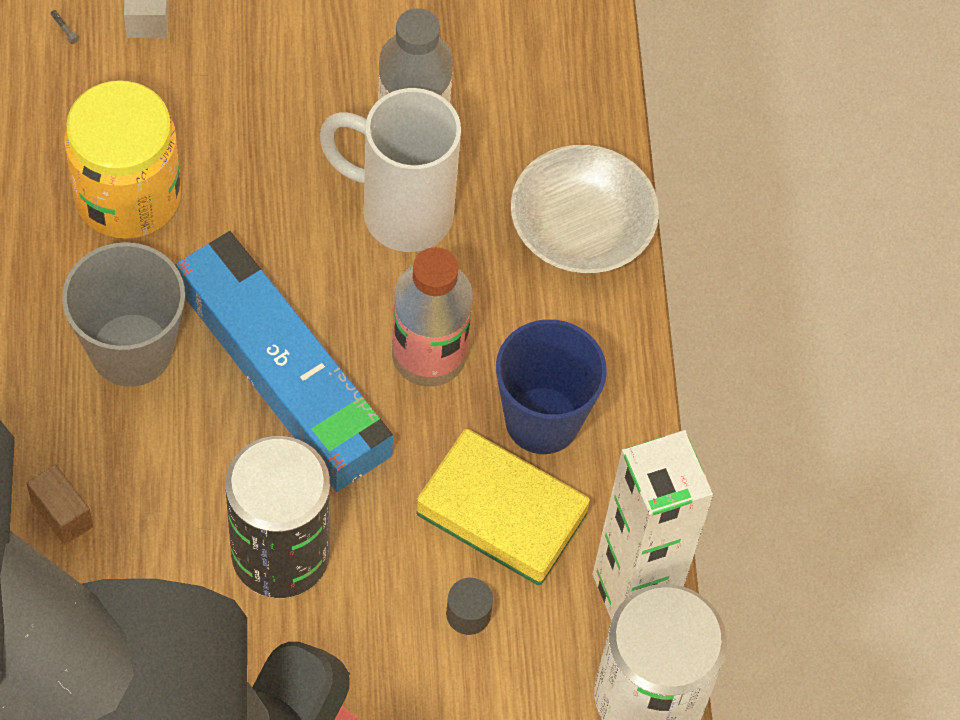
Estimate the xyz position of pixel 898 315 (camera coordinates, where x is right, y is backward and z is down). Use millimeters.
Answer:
(434, -2717, -46)

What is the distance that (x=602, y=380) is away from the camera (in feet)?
5.728

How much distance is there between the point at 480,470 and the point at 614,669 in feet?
0.646

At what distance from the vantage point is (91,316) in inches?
71.20

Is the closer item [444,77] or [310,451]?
[310,451]

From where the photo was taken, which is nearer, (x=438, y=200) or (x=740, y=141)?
(x=438, y=200)

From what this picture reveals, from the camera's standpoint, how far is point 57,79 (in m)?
1.925

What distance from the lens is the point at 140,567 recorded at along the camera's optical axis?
175.4 cm

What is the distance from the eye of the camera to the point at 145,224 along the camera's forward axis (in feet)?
6.069

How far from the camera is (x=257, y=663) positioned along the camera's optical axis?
1.727 meters

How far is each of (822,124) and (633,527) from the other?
50.42 inches

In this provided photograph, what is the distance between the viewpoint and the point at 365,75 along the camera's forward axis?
76.40 inches

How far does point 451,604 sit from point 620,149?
0.393m

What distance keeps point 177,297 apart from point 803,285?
109.7cm

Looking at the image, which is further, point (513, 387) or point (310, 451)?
point (513, 387)

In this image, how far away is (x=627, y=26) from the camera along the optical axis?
6.472 feet

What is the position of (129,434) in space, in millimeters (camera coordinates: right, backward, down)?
(-241, -1798, 51)
